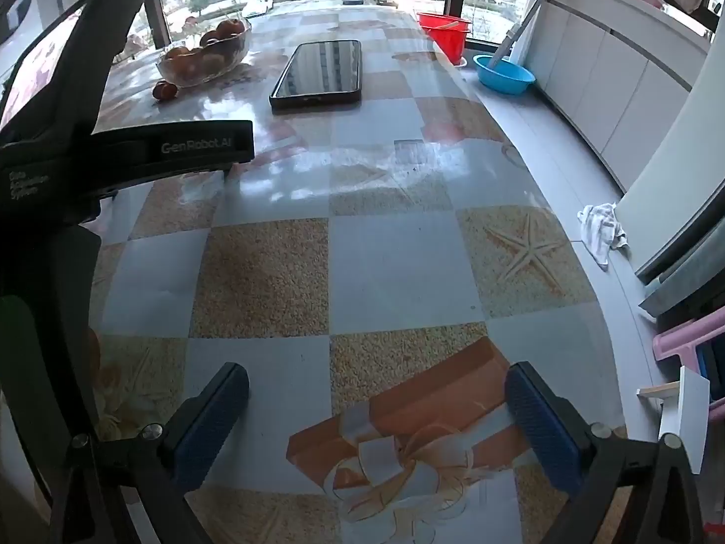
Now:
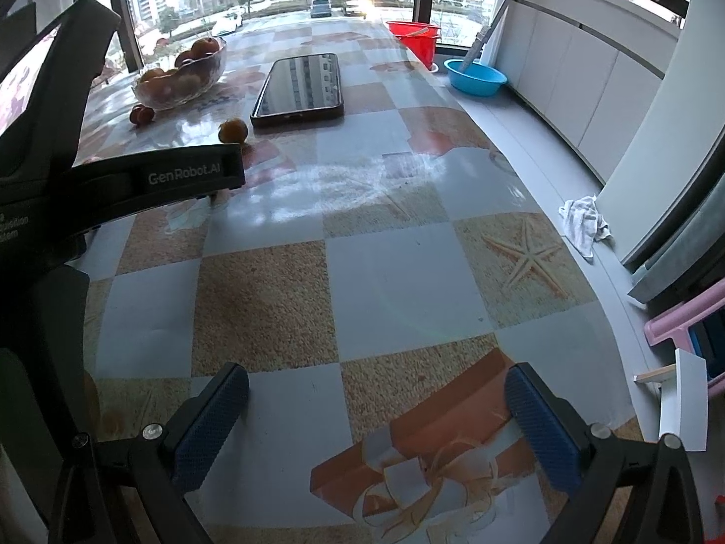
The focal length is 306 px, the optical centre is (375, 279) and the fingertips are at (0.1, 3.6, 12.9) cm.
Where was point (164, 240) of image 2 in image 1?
[178, 209]
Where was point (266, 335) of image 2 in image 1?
[263, 303]
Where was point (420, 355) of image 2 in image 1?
[409, 336]
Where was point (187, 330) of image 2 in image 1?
[190, 293]
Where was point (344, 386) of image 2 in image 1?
[330, 358]
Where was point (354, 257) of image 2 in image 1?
[356, 237]
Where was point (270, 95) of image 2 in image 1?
[291, 77]
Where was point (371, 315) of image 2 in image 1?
[365, 292]
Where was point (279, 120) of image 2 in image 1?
[297, 102]
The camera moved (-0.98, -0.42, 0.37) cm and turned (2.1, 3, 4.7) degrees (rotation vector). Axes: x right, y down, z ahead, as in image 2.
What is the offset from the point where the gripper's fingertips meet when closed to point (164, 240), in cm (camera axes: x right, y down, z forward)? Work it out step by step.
In image 1: (178, 209)
Lens distortion: large, but it has little effect on this depth
Without the rotation = (178, 209) rotated by (-2.1, -3, -4.7) degrees = (151, 236)
Shift in x = 151 − 164 = -13 px
Pixels from centre = 151 − 375 = -224 px
Depth = (focal length × move right − pixels from centre × move ahead) ÷ shift = (306 × (-0.98) − (-224) × 0.37) ÷ (-13) = (-299.88 − (-82.88)) ÷ (-13) = -217 ÷ (-13) = 16.7 cm
Right of the camera ≈ -14.0 cm
Down from the camera ≈ -2.6 cm
Offset = (right, down, depth) − fingertips = (-14.0, -2.6, 16.7) − (0.1, 3.6, 12.9) = (-14.1, -6.2, 3.8) cm
Would the fingertips close on that exact spot? no
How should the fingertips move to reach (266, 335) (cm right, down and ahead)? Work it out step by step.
In image 1: (263, 303)
Lens distortion: small
Without the rotation = (263, 303) rotated by (-2.1, -3, -4.7) degrees = (247, 325)
Shift in x = 247 − 266 = -19 px
Pixels from centre = 247 − 375 = -128 px
Depth = (focal length × move right − pixels from centre × move ahead) ÷ shift = (306 × (-0.98) − (-128) × 0.37) ÷ (-19) = (-299.88 − (-47.36)) ÷ (-19) = -252.52 ÷ (-19) = 13.3 cm
Right of the camera ≈ -5.0 cm
Down from the camera ≈ 2.6 cm
Offset = (right, down, depth) − fingertips = (-5.0, 2.6, 13.3) − (0.1, 3.6, 12.9) = (-5.1, -1.0, 0.4) cm
Would the fingertips close on that exact spot? no
